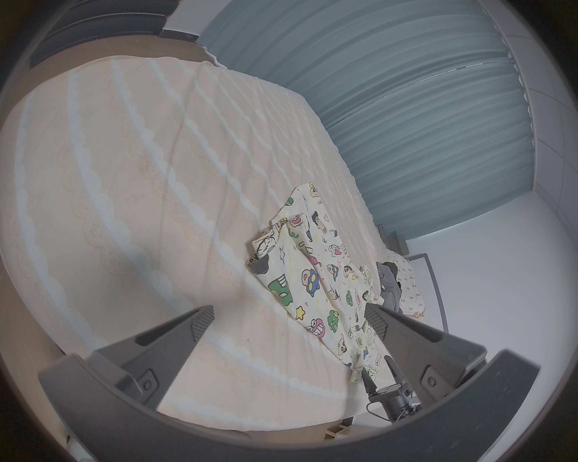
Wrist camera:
Seen from the camera, the spot at (334, 148) lies at a depth of 1039 millimeters.
The distance from the camera to the spot at (199, 300) comes out to 131 millimeters.
The spot at (341, 244) lies at roughly 460 millimeters from the camera.
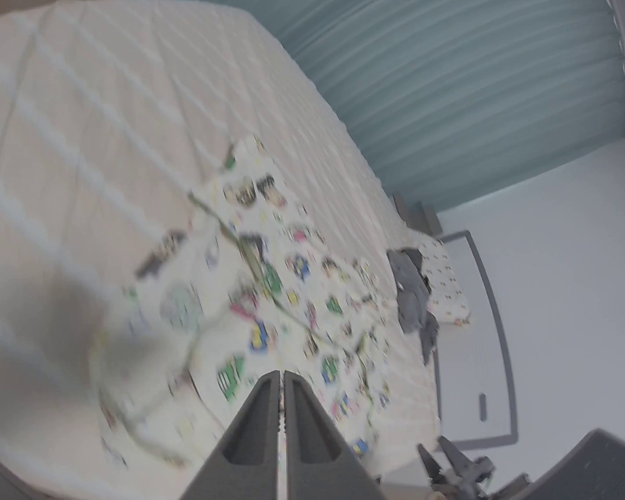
Seen from the camera, the spot at (468, 318) lies at a depth of 1274 millimeters.
The distance from the camera to the spot at (371, 371) comes out to 457 millimeters.
The spot at (202, 243) lies at roughly 222 millimeters from the camera.
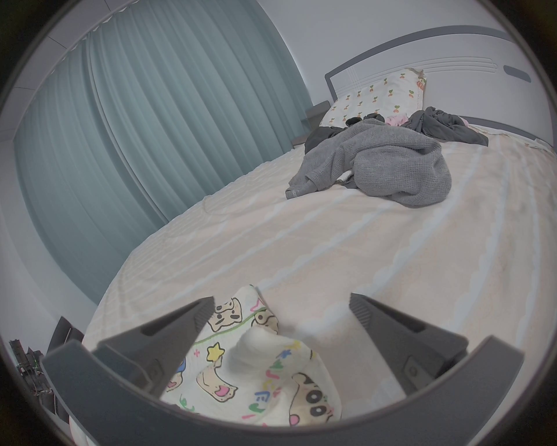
Seen from the camera, the spot at (215, 174) lies at a depth of 1136 millimeters.
The distance from the camera to the spot at (188, 199) comes out to 1110 millimeters.
The spot at (287, 196) lies at roughly 333 millimeters from the camera.
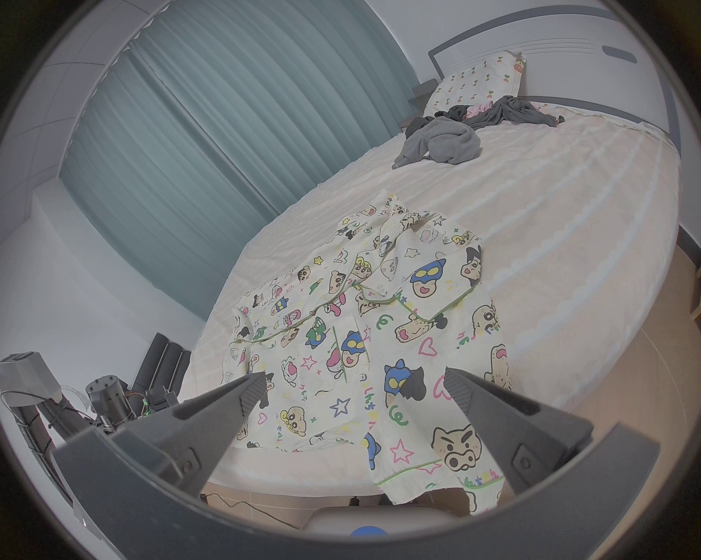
Seen from the camera, the spot at (244, 215) lies at a depth of 1473 millimeters.
The distance from the camera to the spot at (312, 399) comes out to 226 millimeters.
The spot at (366, 168) lies at roughly 868 millimeters from the camera.
